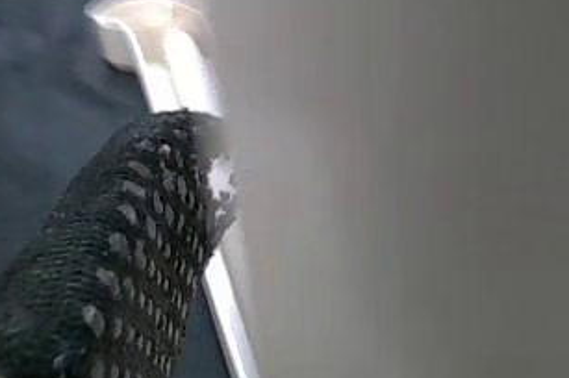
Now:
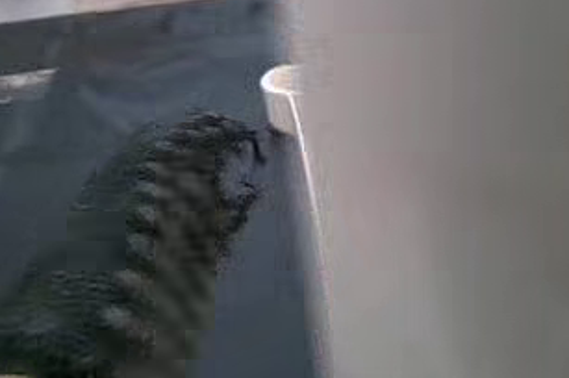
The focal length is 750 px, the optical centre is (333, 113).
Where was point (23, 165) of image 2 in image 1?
out of view
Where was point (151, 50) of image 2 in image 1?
out of view
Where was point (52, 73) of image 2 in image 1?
out of view
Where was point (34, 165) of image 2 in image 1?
out of view
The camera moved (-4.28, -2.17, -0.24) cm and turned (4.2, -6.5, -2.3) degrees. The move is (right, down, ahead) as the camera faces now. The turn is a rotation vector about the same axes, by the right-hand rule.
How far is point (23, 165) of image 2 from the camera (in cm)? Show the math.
In image 1: out of view, so can't triangulate
Depth ~ 54.8 cm
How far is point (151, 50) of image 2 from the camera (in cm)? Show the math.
In image 1: out of view, so can't triangulate
Depth ~ 73.5 cm
